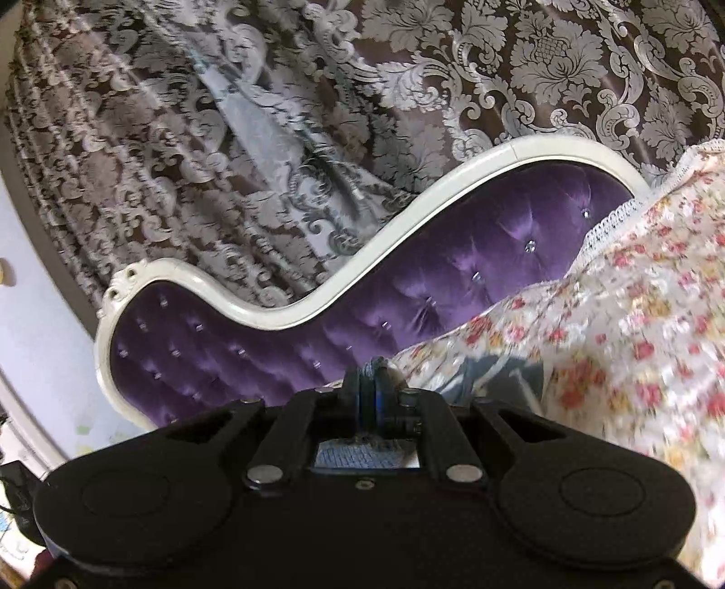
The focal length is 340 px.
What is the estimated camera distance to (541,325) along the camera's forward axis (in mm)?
349

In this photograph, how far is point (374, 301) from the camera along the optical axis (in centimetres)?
53.8

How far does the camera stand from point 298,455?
0.207 ft

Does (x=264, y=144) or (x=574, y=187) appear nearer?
(x=574, y=187)

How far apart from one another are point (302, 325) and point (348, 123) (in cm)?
37.2

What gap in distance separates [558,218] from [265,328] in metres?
0.573

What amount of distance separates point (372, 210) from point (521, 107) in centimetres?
27.4

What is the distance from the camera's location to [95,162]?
575 millimetres

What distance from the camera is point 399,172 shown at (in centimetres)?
50.3

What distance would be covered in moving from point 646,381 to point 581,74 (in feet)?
1.235

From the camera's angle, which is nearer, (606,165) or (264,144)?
(606,165)

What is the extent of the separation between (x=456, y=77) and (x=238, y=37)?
0.294 m

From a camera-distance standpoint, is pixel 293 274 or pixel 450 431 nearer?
pixel 450 431

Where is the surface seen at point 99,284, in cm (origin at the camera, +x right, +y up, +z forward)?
(-74.8, 3.4, 72.5)

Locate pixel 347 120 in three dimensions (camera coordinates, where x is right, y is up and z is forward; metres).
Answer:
(-0.030, 0.273, 0.472)

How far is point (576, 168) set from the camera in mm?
369

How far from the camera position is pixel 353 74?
1.268 feet

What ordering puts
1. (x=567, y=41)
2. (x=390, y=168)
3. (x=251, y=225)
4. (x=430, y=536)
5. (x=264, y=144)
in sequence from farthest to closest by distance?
1. (x=251, y=225)
2. (x=390, y=168)
3. (x=264, y=144)
4. (x=567, y=41)
5. (x=430, y=536)

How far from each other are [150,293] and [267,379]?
362 mm

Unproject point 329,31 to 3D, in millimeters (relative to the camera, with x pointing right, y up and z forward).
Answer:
(-50, 355, 347)

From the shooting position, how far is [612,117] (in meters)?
0.322

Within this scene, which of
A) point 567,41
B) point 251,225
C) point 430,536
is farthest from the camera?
point 251,225

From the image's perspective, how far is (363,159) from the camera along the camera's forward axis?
50.6 centimetres
